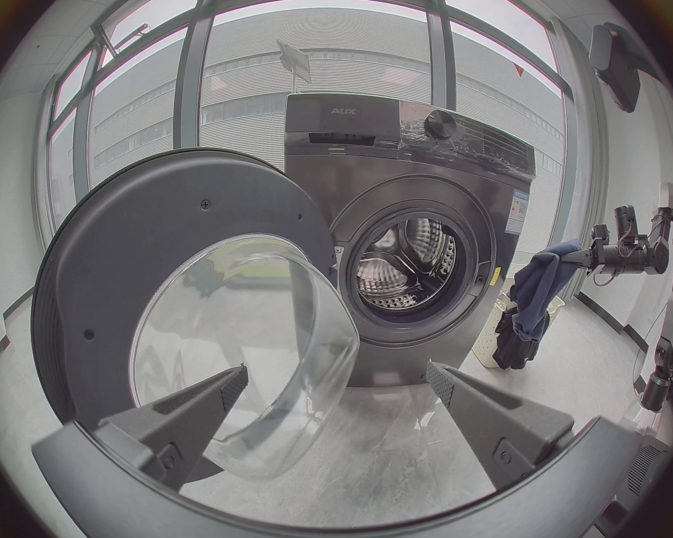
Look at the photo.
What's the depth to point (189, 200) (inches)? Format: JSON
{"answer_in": 4.6}

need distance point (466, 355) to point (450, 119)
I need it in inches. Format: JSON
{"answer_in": 27.8}

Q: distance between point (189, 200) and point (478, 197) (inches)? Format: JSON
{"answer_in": 19.5}

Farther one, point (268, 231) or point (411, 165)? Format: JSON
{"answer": "point (411, 165)"}

